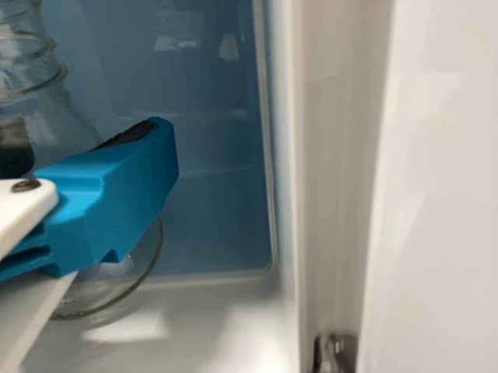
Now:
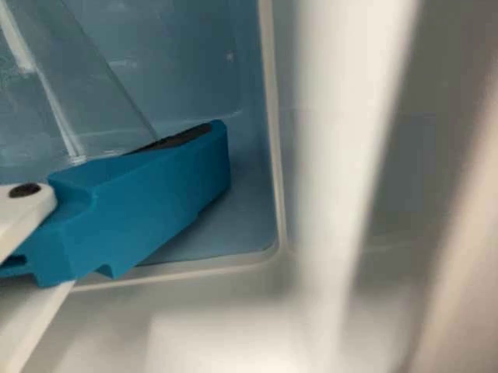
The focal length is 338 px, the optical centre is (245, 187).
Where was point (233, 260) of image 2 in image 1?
[236, 275]
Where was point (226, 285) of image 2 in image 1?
[230, 291]
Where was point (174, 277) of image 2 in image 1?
[193, 285]
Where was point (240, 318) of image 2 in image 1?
[240, 313]
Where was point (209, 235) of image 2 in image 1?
[219, 257]
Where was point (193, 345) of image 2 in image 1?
[206, 330]
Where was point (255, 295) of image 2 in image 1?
[251, 298]
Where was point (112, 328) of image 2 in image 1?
[149, 319]
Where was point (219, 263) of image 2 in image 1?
[226, 276]
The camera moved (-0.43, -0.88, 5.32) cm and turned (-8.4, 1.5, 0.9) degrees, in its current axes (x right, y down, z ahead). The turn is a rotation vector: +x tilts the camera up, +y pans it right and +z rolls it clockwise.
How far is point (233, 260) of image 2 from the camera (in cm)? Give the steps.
Match in image 1: (236, 275)
Lens distortion: small
Without the rotation = (236, 275) rotated by (8.4, -1.5, -0.9) degrees = (228, 224)
Disparity in y = 224 - 260 = -36 px
Pixels from centre = 224 - 187 = 37 px
Depth = (focal length * move down - pixels from centre * move ahead) / disparity = (338 * (-0.88) - 37 * 5.32) / (-36) = (-297.44 - 196.84) / (-36) = -494.28 / (-36) = 13.7 cm
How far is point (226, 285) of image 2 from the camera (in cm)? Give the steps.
Match in image 1: (230, 291)
Lens distortion: small
Without the rotation = (230, 291) rotated by (8.4, -1.5, -0.9) degrees = (223, 239)
Disparity in y = 239 - 285 = -46 px
Pixels from centre = 239 - 187 = 52 px
Depth = (focal length * move down - pixels from centre * move ahead) / disparity = (338 * (-0.88) - 52 * 5.32) / (-46) = (-297.44 - 276.64) / (-46) = -574.08 / (-46) = 12.5 cm
